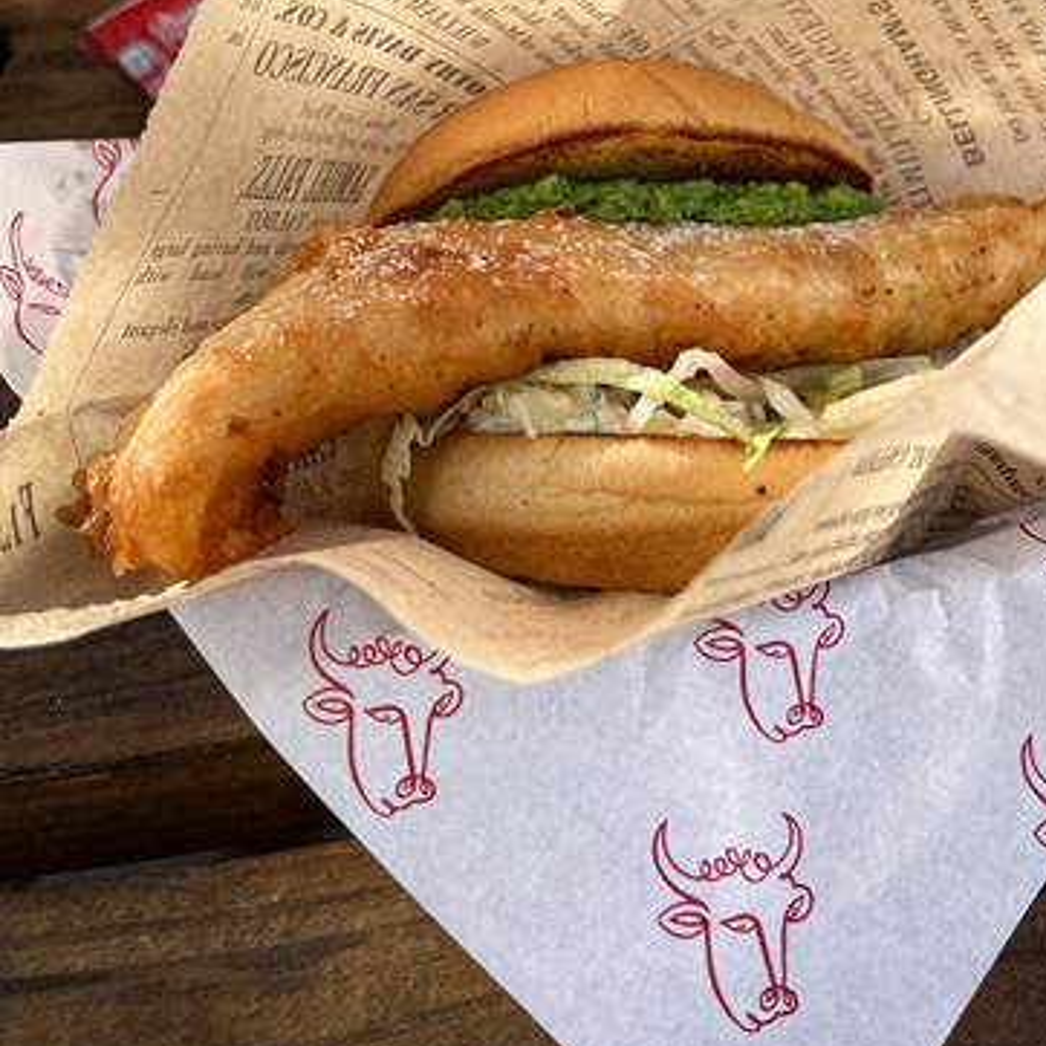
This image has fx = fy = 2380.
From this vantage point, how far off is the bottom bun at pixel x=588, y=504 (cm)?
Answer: 48.8 cm.
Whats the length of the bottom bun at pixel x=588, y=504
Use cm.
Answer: 9.8 cm.
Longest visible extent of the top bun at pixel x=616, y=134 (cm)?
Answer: 9.9 cm.
